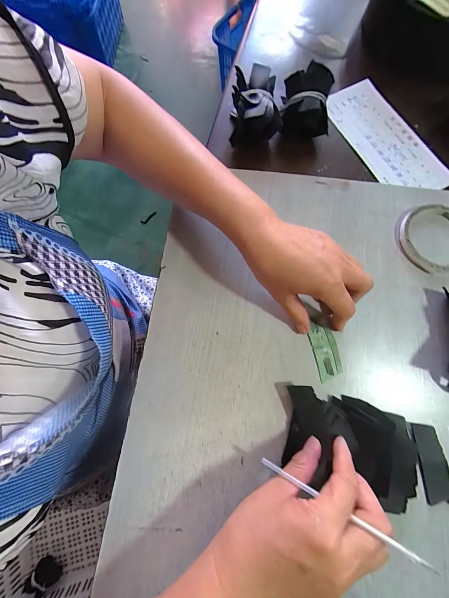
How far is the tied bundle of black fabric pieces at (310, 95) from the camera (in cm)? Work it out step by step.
Opposite edges: (312, 59), (302, 139)
Physical size across the line of sight ≈ 11.1 cm
Size in pixels = √((312 - 302)² + (139 - 59)²) = 81 px
Focal length ≈ 240 px
Distance = focal length · physical size / size in pixels = 240 · 11.1 / 81 = 32.9 cm
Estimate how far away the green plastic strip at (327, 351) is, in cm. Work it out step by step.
Opposite edges: (312, 319), (329, 379)
Physical size across the line of sight ≈ 7.2 cm
Size in pixels = √((329 - 312)² + (379 - 319)²) = 62 px
Distance = focal length · physical size / size in pixels = 240 · 7.2 / 62 = 27.9 cm
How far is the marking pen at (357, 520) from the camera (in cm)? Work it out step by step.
Opposite edges: (261, 461), (438, 573)
Physical size across the line of sight ≈ 16.5 cm
Size in pixels = √((438 - 261)² + (573 - 461)²) = 209 px
Distance = focal length · physical size / size in pixels = 240 · 16.5 / 209 = 18.9 cm
